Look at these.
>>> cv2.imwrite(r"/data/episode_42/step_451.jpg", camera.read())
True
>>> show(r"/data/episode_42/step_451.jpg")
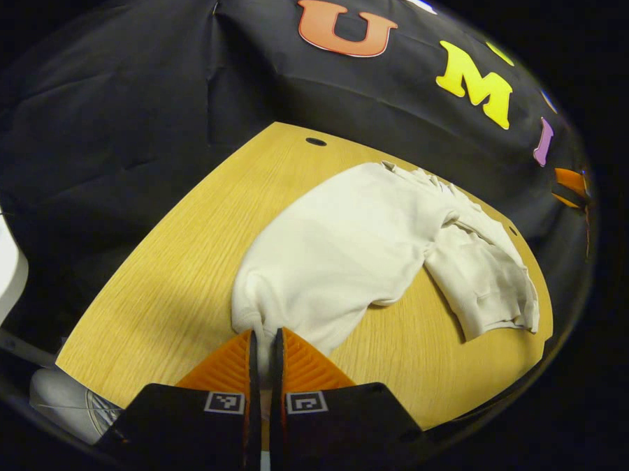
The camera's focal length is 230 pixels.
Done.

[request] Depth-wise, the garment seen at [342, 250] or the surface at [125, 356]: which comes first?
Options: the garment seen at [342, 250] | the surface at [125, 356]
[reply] the surface at [125, 356]
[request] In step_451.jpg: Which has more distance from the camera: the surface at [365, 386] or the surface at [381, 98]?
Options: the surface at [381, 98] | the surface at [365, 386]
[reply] the surface at [381, 98]
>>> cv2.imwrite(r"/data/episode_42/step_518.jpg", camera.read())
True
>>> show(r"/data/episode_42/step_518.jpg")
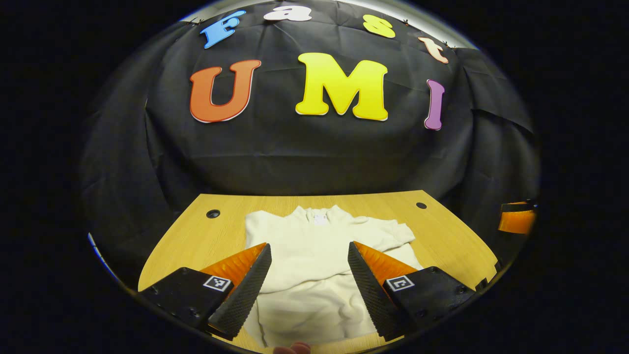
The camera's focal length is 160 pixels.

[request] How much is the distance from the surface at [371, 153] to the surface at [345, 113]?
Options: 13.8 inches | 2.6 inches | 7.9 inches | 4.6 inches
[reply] 7.9 inches
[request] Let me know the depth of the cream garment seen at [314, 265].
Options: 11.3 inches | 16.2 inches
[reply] 11.3 inches
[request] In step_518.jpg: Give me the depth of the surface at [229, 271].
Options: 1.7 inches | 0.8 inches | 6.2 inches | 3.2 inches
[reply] 3.2 inches
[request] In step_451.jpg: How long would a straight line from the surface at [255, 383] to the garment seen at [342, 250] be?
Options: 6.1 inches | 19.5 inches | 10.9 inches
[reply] 6.1 inches
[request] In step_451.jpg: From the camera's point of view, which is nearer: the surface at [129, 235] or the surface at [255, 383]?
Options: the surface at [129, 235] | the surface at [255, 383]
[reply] the surface at [255, 383]
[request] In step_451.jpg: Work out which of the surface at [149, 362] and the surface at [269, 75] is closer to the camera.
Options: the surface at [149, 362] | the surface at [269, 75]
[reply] the surface at [149, 362]
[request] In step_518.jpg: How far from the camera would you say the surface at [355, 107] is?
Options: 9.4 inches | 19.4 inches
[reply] 19.4 inches
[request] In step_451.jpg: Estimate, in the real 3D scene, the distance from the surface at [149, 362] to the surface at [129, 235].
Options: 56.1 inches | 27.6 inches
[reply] 27.6 inches
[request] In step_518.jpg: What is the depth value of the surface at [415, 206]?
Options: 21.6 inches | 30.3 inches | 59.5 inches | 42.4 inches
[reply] 21.6 inches
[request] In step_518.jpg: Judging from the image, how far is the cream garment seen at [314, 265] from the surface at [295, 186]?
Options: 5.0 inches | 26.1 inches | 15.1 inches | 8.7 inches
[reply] 15.1 inches
